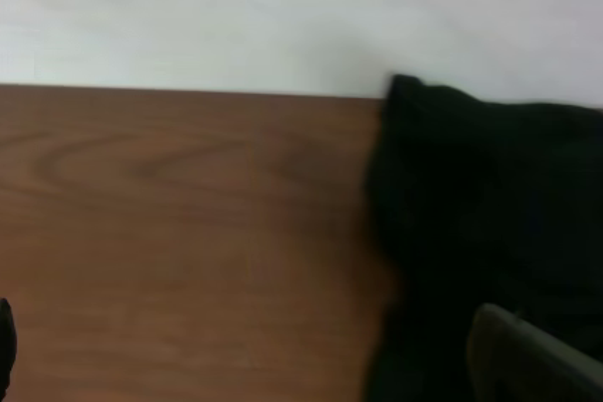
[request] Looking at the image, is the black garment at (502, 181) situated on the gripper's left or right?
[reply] For the black garment at (502, 181), it's right.
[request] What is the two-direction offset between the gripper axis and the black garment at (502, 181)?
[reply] The gripper should go 8.2 inches right and 3.5 inches down.
